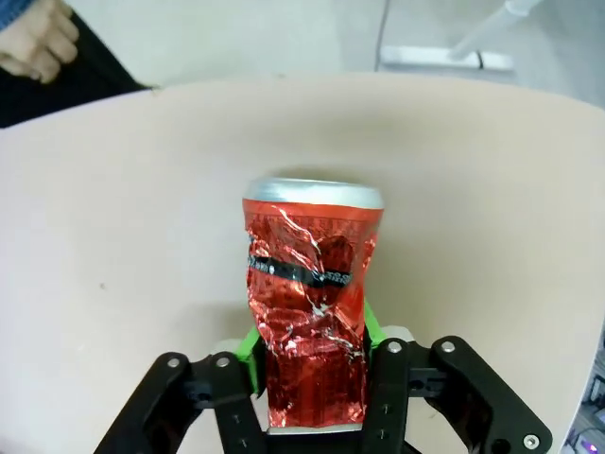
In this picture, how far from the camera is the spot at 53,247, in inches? 6.2 in or so.
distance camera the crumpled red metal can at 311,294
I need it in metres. The depth is 0.109 m.
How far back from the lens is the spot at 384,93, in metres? 0.147 m.
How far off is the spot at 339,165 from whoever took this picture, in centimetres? About 15.2 cm.
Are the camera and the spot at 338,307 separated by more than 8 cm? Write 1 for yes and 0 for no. 1
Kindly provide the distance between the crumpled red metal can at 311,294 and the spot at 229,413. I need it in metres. Roughly 0.045 m.
